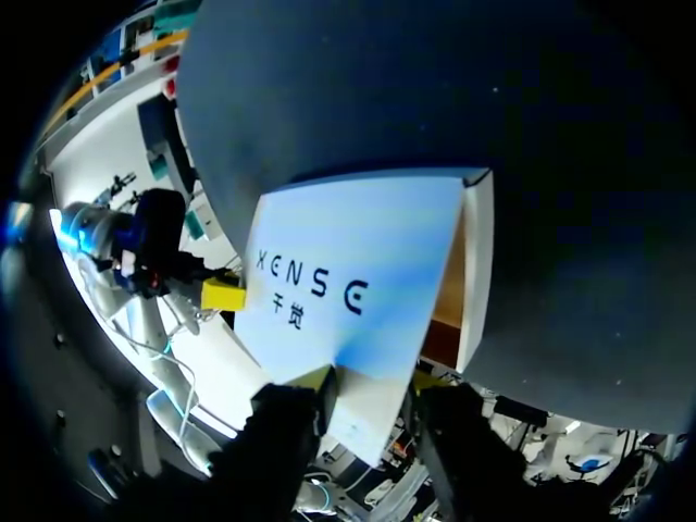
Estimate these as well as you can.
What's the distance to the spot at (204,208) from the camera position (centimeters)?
208.5 cm
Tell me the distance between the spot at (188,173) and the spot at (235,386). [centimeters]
328.9 cm
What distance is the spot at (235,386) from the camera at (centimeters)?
292.3 cm
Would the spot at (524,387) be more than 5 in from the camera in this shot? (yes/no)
Yes
